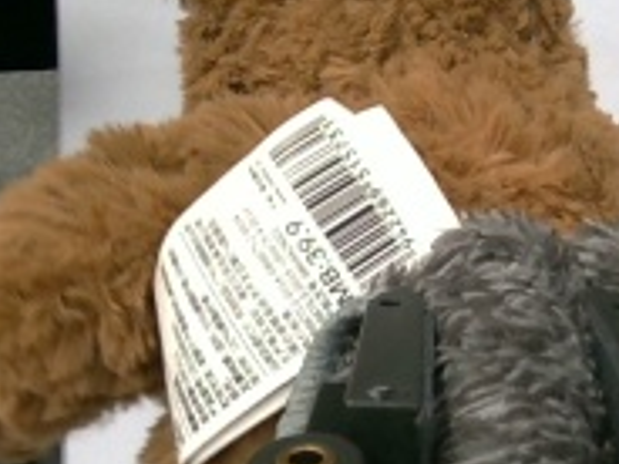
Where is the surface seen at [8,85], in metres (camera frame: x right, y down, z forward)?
(-0.612, -0.299, 1.660)

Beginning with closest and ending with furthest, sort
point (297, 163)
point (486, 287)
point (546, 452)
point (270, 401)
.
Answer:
1. point (546, 452)
2. point (486, 287)
3. point (270, 401)
4. point (297, 163)

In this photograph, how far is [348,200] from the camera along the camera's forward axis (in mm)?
154

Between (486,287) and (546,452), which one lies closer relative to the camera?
(546,452)

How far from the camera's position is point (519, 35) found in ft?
0.58

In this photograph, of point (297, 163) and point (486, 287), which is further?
point (297, 163)

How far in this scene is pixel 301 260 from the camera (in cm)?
14.6

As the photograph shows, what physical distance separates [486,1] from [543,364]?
0.401 feet

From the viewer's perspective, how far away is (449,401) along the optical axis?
0.08 m

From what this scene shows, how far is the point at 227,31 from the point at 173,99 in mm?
193

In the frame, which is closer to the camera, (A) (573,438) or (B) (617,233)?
(A) (573,438)

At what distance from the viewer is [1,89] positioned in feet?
5.41

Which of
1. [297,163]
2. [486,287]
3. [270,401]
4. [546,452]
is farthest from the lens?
[297,163]

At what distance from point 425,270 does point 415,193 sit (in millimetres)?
35

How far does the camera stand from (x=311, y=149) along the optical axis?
16.4 centimetres

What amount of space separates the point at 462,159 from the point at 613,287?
0.07 metres

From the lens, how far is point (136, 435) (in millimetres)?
262

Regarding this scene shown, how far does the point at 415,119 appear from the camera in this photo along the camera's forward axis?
170mm

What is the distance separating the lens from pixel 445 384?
8.5 cm

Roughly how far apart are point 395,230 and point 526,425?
0.07 m

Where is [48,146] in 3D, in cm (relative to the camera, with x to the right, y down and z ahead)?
(-48.4, -15.9, 149.9)

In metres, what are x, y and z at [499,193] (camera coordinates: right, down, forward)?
(0.043, -0.009, 0.162)

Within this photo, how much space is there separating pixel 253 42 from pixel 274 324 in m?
0.10
